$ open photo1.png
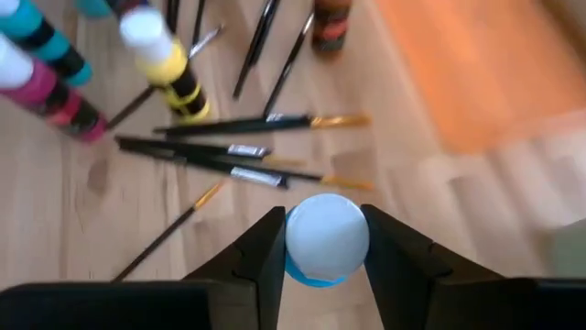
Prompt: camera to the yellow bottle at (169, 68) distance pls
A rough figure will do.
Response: The camera is 21 centimetres from the yellow bottle at (169, 68).

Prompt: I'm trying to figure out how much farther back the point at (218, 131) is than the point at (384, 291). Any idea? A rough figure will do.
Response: by 18 centimetres

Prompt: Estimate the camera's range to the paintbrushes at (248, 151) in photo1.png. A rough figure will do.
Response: Close to 26 centimetres.

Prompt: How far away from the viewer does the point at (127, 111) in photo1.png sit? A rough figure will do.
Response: 27 centimetres, roughly.

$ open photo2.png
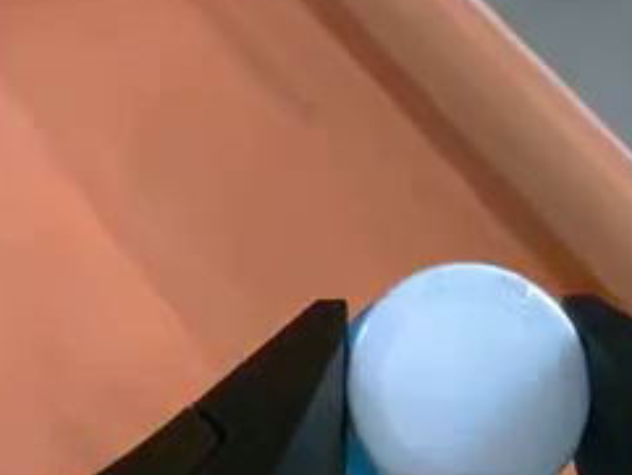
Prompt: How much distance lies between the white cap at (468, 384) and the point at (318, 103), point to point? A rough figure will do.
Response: The distance is about 19 centimetres.

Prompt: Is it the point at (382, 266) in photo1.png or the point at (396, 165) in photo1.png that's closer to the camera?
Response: The point at (382, 266) in photo1.png is in front.

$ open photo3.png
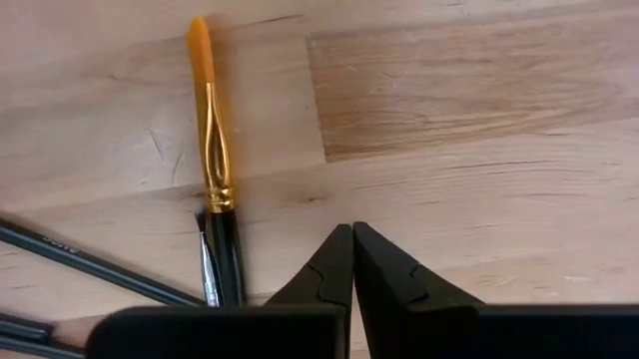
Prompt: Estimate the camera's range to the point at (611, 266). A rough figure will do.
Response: 9 centimetres.

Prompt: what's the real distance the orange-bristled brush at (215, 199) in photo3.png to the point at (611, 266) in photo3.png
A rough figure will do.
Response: Estimated: 12 centimetres.

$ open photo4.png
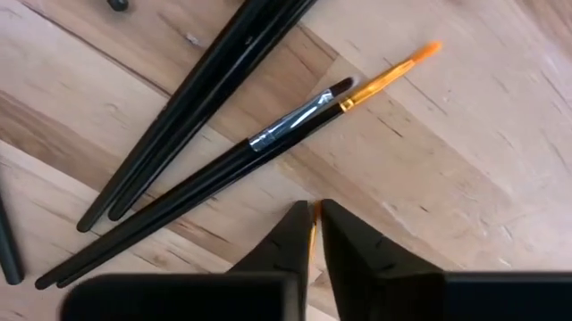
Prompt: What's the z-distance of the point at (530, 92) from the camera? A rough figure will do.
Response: About 10 centimetres from the camera.

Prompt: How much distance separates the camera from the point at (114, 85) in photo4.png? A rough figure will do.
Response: Looks like 9 centimetres.

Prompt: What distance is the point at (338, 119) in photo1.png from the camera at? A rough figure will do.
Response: I'd estimate 27 centimetres.

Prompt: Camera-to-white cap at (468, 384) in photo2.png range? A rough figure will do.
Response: Approximately 9 centimetres.

